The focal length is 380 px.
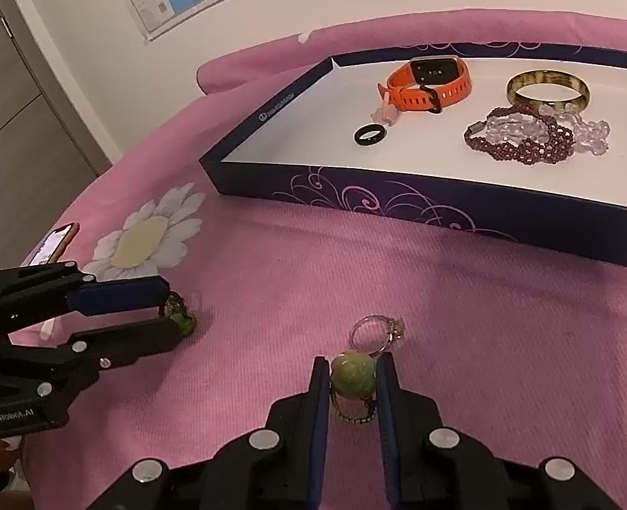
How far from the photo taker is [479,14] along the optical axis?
0.953 ft

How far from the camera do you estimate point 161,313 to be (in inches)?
7.79

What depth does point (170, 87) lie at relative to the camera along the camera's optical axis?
0.782m

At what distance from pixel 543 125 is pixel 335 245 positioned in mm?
134

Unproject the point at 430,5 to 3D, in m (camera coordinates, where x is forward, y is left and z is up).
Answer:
(0.326, -0.116, 0.269)

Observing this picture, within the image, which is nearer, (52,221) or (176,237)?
(176,237)

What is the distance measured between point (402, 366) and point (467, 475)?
0.237 feet

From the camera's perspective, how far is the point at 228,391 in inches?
6.16

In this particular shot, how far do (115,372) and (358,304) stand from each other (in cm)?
14.8

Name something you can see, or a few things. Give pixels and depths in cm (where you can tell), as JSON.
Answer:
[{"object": "round green bead charm", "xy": [353, 376], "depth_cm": 11.7}, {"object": "thin silver ring", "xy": [376, 329]}, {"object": "pink cloth", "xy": [533, 373], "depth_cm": 11.0}]

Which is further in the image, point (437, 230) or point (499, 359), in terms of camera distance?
point (437, 230)

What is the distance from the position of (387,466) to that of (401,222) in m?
0.133

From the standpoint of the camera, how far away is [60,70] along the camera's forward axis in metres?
1.077

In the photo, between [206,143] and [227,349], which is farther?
[206,143]

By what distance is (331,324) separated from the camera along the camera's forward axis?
0.161 metres

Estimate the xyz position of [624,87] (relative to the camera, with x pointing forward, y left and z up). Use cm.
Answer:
(18.7, -22.3, 12.9)

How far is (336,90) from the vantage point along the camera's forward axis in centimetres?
33.3

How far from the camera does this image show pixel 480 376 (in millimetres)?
118
